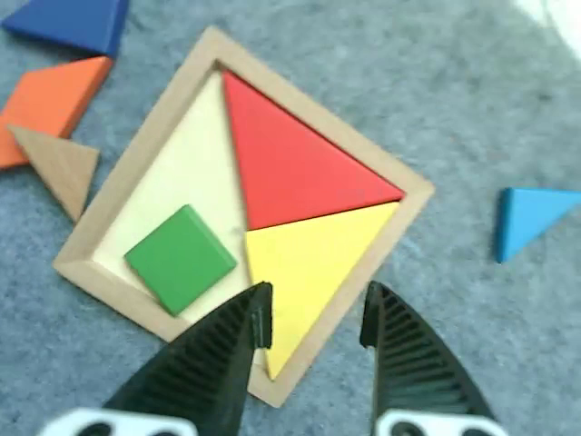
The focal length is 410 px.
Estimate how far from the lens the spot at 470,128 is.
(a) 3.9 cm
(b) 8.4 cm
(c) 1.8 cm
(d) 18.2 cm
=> (d)
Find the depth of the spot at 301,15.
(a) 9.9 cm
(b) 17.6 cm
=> (b)
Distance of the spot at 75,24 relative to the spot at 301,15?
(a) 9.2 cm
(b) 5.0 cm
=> (a)
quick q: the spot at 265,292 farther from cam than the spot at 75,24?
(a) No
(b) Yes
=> (a)
